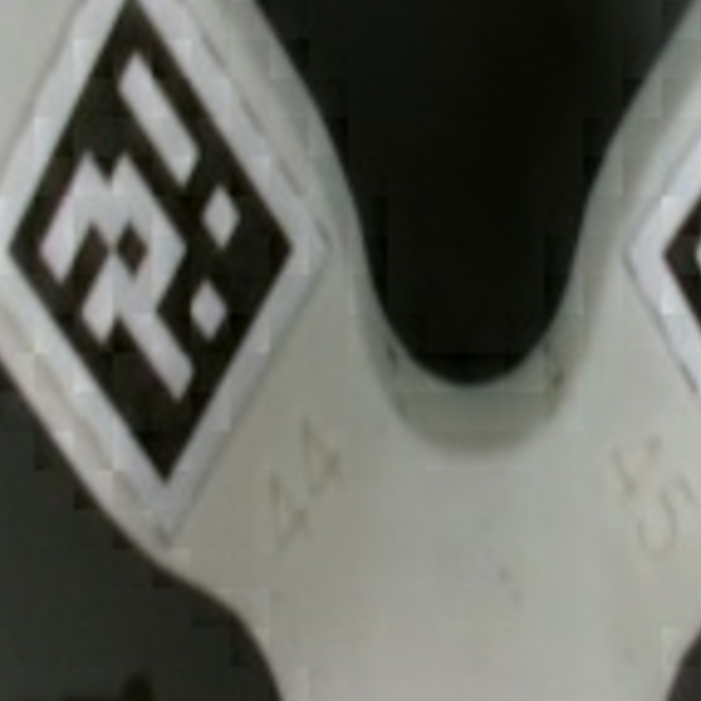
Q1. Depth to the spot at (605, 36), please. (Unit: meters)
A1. 0.106 meters.

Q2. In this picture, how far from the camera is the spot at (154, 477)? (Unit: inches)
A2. 3.3 inches.

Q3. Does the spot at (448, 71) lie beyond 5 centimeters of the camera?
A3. Yes.

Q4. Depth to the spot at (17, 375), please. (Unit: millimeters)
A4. 83 millimeters.

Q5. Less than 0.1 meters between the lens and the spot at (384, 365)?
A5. Yes.

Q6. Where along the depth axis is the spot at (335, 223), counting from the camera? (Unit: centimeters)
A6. 7.8 centimeters.

